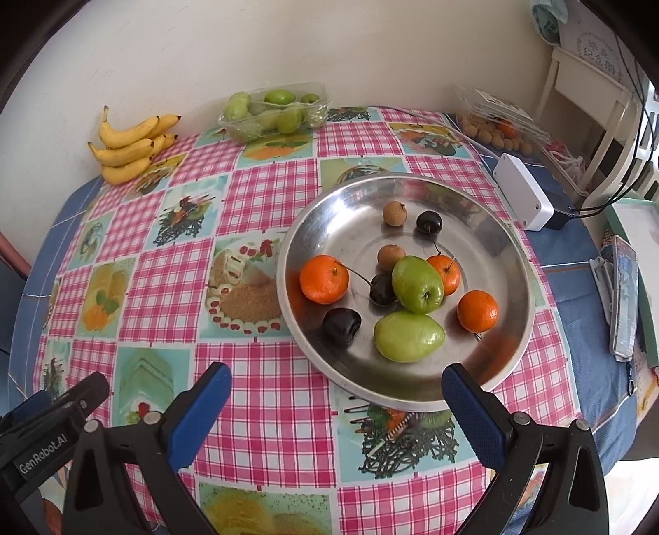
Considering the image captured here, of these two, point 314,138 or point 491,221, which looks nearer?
point 491,221

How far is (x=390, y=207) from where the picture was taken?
24.3 cm

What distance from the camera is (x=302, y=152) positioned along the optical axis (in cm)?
32.7

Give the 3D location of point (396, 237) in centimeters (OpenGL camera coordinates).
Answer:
(6.4, 5.4, -25.2)

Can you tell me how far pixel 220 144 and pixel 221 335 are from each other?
0.367 metres

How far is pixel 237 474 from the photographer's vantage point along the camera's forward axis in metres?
0.154

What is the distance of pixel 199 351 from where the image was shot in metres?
0.206

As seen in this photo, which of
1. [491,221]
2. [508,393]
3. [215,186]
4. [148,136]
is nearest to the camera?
[508,393]

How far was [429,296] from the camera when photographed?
0.166 m

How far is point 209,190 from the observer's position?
1.009 ft

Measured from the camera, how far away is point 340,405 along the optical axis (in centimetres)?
18.2

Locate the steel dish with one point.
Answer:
(507, 264)

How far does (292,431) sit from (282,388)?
0.119 feet

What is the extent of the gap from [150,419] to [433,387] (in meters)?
0.184

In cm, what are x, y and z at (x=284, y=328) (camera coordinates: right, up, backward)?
(-4.3, -3.3, -21.4)

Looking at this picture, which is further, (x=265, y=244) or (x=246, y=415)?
(x=265, y=244)

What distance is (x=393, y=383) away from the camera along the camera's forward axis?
0.180 metres

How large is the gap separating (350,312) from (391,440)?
0.352 feet
